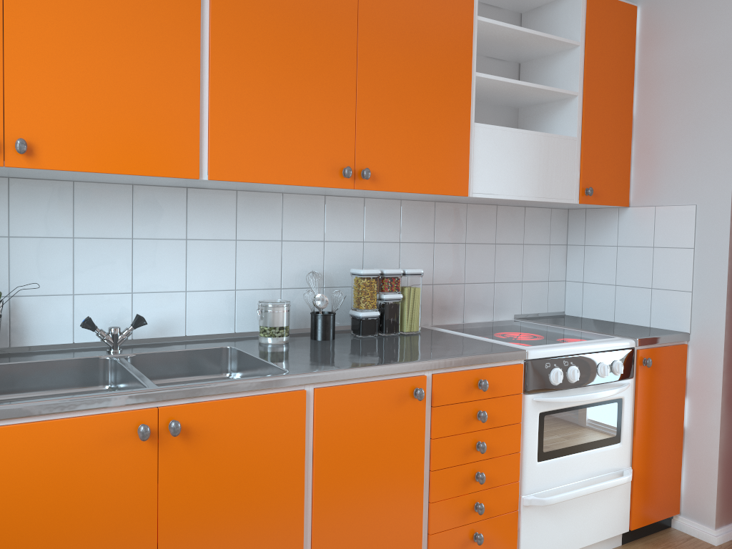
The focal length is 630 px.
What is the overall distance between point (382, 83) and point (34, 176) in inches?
46.4

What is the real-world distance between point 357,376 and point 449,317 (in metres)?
1.13

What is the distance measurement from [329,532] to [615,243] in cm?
199

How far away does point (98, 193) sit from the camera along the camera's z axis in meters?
2.10

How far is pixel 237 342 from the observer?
225 cm

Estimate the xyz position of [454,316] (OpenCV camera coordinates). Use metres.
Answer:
(0.50, 0.23, 2.92)

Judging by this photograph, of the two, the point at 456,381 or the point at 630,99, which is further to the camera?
the point at 630,99

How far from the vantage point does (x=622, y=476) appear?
8.33 feet

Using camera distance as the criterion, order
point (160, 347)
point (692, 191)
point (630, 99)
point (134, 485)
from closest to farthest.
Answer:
point (134, 485) → point (160, 347) → point (692, 191) → point (630, 99)

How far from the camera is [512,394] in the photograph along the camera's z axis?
2.20m

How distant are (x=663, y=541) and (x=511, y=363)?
3.92ft

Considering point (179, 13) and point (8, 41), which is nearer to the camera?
point (8, 41)

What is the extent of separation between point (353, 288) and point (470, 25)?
3.60 ft

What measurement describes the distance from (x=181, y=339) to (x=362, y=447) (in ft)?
2.59

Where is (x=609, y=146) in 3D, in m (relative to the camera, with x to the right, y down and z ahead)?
(1.19, -0.55, 2.87)

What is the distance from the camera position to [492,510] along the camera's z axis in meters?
2.18

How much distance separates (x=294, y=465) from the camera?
177cm

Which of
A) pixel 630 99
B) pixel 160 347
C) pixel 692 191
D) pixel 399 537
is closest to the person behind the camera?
pixel 399 537

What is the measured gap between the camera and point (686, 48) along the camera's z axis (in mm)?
2730

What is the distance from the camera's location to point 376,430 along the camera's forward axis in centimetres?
191

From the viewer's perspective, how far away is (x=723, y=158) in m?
2.60

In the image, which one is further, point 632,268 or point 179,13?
point 632,268

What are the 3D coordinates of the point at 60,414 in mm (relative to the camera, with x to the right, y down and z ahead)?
(-663, 340, 1466)
